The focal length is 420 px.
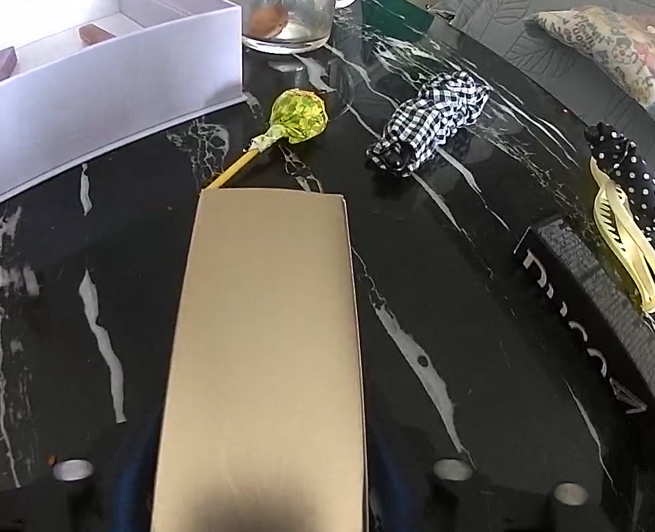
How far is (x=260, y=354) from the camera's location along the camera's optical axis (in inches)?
3.76

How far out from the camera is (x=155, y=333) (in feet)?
0.437

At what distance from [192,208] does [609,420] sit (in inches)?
7.73

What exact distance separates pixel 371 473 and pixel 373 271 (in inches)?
3.44

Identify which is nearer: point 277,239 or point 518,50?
point 277,239

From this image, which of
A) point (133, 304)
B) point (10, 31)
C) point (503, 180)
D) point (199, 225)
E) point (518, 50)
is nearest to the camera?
point (199, 225)

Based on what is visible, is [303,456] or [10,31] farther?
[10,31]

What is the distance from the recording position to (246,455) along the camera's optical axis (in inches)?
3.19

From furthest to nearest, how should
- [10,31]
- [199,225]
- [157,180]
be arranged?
[10,31]
[157,180]
[199,225]

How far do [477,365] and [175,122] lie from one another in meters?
0.184

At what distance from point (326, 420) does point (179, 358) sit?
1.42 inches

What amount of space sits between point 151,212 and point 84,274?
4.0 cm

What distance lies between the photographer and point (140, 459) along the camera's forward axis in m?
0.077

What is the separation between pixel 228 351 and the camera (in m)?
0.095

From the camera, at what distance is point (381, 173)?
7.86 inches

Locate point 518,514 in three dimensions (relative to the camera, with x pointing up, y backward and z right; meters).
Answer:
(-0.049, -0.069, 0.041)

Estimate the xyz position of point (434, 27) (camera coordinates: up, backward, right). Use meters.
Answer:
(0.233, -0.361, 0.114)

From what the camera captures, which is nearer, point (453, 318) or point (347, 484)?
point (347, 484)

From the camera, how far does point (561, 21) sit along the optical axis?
0.350 m

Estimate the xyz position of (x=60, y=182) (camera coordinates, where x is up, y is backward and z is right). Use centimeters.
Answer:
(4.2, -17.1, -12.6)

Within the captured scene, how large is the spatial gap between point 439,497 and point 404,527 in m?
0.011

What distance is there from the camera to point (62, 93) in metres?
0.149

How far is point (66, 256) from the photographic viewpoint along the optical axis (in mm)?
146
